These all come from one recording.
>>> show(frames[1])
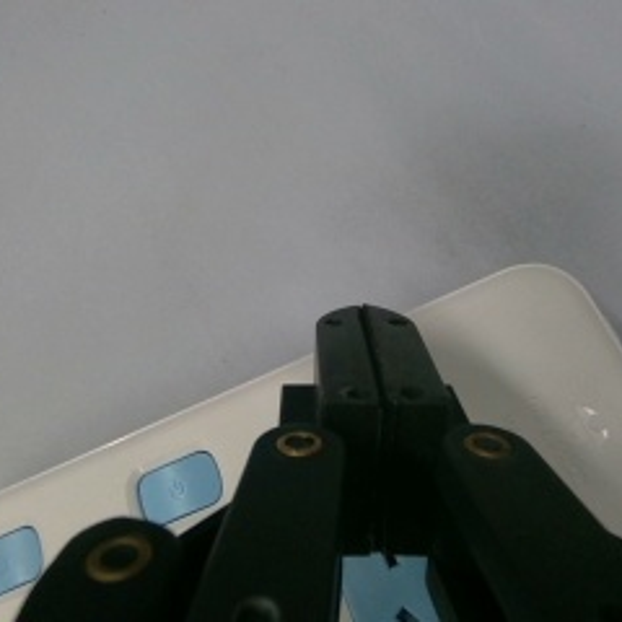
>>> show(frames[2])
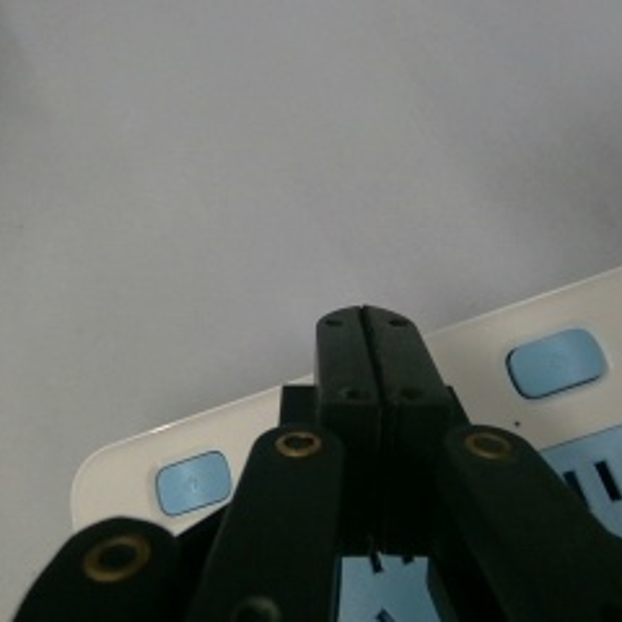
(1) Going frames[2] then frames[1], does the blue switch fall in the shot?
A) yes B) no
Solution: A
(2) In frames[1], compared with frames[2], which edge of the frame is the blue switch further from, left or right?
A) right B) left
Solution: A
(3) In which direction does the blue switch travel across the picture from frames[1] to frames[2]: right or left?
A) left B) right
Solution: B
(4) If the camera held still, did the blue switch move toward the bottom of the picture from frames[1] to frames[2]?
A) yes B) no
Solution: B
